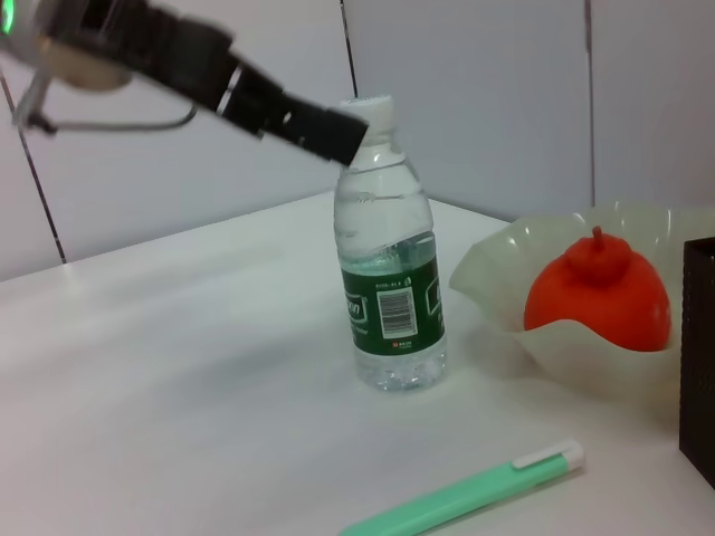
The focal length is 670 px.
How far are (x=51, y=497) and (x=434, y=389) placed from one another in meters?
0.228

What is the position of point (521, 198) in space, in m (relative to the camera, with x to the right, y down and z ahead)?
(0.156, -0.072, 0.679)

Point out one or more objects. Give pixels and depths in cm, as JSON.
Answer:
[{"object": "fruit plate", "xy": [503, 280], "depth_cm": 47.7}, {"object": "orange", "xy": [598, 293], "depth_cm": 40.7}]

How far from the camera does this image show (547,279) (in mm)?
427

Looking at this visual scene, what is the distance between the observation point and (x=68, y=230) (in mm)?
796

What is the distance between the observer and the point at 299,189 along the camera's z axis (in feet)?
2.977

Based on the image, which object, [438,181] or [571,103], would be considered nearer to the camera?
[571,103]

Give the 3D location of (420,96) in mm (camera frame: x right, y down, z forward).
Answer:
(63, -198, 775)

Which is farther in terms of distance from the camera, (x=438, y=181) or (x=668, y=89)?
(x=438, y=181)

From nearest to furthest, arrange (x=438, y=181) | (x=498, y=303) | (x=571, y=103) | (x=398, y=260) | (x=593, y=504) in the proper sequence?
(x=593, y=504) → (x=398, y=260) → (x=498, y=303) → (x=571, y=103) → (x=438, y=181)

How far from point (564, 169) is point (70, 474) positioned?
463 millimetres

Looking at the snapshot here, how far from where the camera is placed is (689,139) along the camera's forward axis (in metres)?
0.495

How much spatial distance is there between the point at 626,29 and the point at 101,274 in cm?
55.7

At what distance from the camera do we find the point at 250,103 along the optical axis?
33.6 cm

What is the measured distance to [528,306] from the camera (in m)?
0.440

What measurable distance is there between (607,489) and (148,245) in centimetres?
62.3

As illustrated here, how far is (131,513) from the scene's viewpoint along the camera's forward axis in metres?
0.357

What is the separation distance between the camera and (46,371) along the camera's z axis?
527 millimetres
